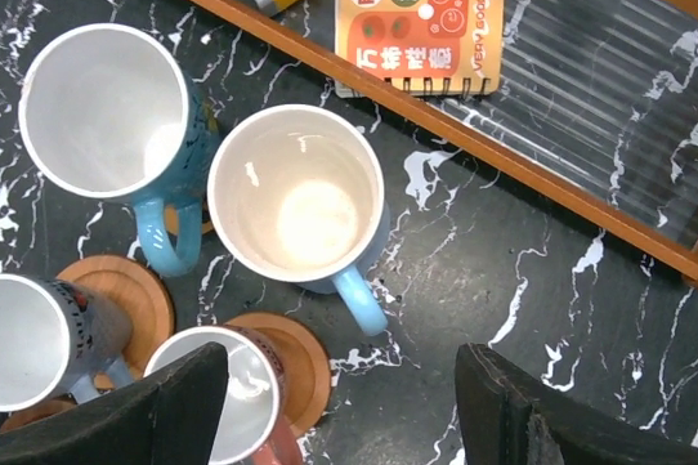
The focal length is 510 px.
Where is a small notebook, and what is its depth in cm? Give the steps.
Position in the image: (425, 35)
Opposite edges: (335, 37), (501, 37)
Apparent size = 501 - 335 = 166 px
Real size ~ 10.6 cm
Depth = focal length * real size / apparent size = 510 * 10.6 / 166 = 32.6 cm
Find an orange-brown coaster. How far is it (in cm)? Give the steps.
Position in the image: (303, 354)
Opposite edges: (261, 312), (323, 413)
Apparent size = sqrt((323 - 261)**2 + (413 - 312)**2) = 119 px
Real size ~ 7.8 cm
Depth = focal length * real size / apparent size = 510 * 7.8 / 119 = 33.4 cm
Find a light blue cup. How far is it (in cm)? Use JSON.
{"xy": [299, 213], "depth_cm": 33.3}
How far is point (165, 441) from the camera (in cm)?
10.0
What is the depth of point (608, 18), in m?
0.336
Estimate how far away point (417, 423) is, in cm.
33.9
